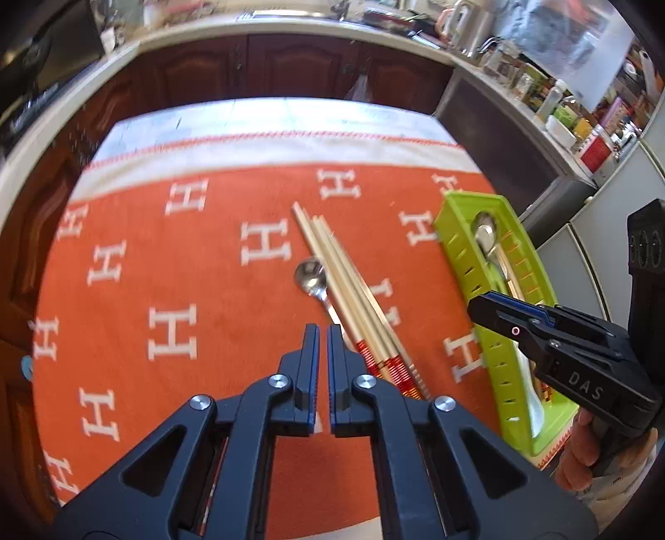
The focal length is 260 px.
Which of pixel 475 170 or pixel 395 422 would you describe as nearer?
pixel 395 422

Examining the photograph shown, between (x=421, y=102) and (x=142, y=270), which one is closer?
(x=142, y=270)

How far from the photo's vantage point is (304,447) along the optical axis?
0.155 metres

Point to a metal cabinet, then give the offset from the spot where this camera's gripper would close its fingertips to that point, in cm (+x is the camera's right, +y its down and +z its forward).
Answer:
(498, 138), offset (54.0, -42.0, 46.6)

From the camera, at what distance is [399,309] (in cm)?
22.5

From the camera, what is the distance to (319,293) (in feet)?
0.715

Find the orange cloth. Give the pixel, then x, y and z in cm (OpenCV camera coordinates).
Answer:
(207, 290), at (-10.1, 2.5, 20.2)

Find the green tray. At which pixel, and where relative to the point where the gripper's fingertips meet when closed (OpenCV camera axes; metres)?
(457,258), offset (0.142, -0.038, 0.121)

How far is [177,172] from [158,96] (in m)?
0.653

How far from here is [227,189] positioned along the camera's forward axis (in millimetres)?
260

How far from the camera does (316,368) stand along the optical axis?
0.291 feet

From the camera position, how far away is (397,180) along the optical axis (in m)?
0.316

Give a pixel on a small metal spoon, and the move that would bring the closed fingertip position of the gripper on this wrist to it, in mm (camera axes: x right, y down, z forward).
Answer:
(309, 273), offset (-14, -24, 90)

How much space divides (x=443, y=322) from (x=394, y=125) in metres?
0.352

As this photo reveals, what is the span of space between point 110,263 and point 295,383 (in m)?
0.239

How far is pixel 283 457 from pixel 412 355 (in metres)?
0.138

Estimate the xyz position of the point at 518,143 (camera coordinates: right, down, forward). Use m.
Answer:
(0.561, -0.342, 0.528)

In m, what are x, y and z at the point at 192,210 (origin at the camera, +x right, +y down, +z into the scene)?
(-0.139, -0.054, 0.239)

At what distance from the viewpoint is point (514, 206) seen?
59.8cm

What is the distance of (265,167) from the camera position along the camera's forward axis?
286 mm

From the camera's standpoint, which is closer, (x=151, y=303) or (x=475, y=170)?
(x=151, y=303)
